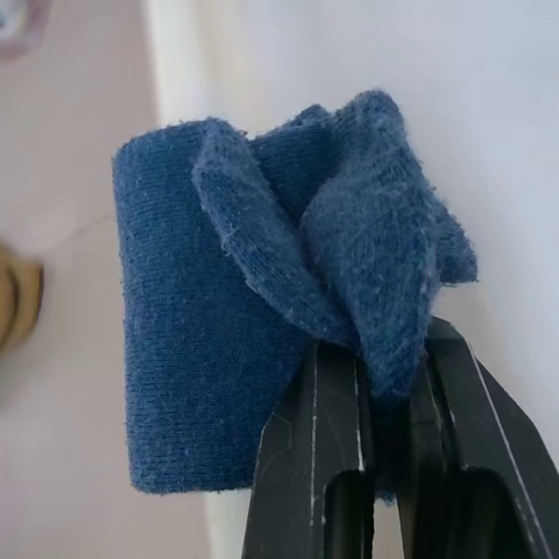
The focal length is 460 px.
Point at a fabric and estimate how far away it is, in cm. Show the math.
Pixel: (303, 232)
Edges: (125, 320), (475, 260)
Span in pixels = √((475 - 125)² + (320 - 260)²) = 355 px
Real span ≈ 7.3 cm
Distance = focal length × real span / span in pixels = 460 × 7.3 / 355 = 9.5 cm
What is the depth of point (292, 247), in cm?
9.0
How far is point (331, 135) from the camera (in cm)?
10.3
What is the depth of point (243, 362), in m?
0.093
